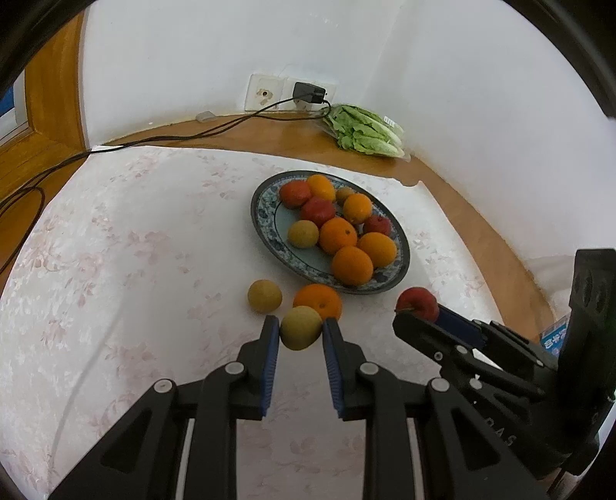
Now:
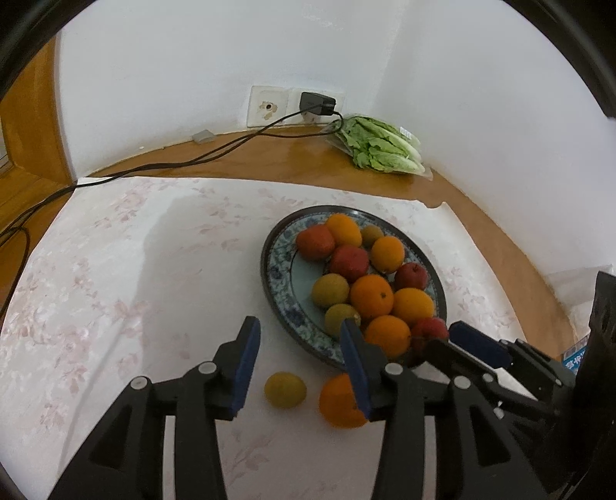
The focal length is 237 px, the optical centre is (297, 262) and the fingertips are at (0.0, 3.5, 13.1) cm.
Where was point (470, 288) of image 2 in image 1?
[439, 249]
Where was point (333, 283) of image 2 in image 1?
[307, 227]
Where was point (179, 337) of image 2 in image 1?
[182, 256]
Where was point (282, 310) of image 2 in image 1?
[266, 237]
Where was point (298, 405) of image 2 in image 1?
[275, 309]
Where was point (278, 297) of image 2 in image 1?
[264, 229]
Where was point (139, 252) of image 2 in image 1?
[152, 197]
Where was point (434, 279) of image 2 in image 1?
[400, 234]
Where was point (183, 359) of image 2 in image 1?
[183, 273]
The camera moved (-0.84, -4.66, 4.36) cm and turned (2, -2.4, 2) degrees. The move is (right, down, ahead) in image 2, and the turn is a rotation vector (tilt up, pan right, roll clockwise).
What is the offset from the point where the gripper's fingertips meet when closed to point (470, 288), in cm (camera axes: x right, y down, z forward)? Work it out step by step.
Same point in image 1: (439, 249)
Lens distortion: too large to triangulate
Depth ≈ 23.7 cm
Right of the camera ≈ 21.6 cm
Down from the camera ≈ 3.2 cm
From the fingertips = (right, down, depth) − fingertips = (21.6, 3.2, 23.7) − (0.0, 3.5, 13.1) = (21.6, -0.3, 10.6) cm
Is that point where the fingertips would close? no
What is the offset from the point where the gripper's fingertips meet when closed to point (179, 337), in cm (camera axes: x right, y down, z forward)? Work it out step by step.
Same point in image 1: (182, 256)
Lens distortion: too large to triangulate
Depth ≈ 14.2 cm
Right of the camera ≈ -8.1 cm
Down from the camera ≈ 5.1 cm
From the fingertips = (right, down, depth) − fingertips = (-8.1, 5.1, 14.2) − (0.0, 3.5, 13.1) = (-8.1, 1.6, 1.1) cm
Is that point where the fingertips would close? no
